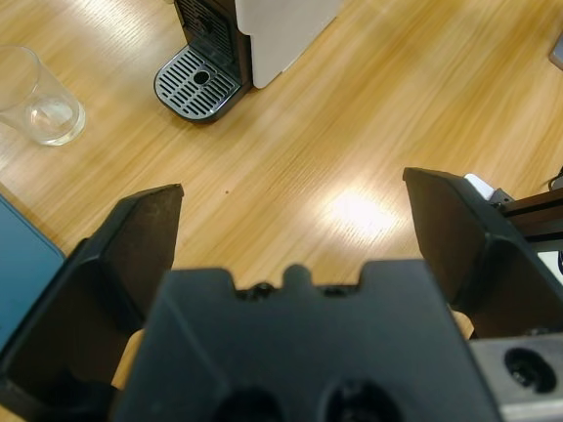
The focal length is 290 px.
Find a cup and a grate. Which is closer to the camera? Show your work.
Cup: pixel (13, 87), depth ≈ 30.5 cm
Grate: pixel (194, 87), depth ≈ 34.0 cm
Depths: 30.5 < 34.0
Answer: cup
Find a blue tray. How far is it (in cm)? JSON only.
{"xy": [15, 261], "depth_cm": 30.3}
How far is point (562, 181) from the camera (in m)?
0.389
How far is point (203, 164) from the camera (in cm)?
34.7
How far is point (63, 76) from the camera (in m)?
0.352
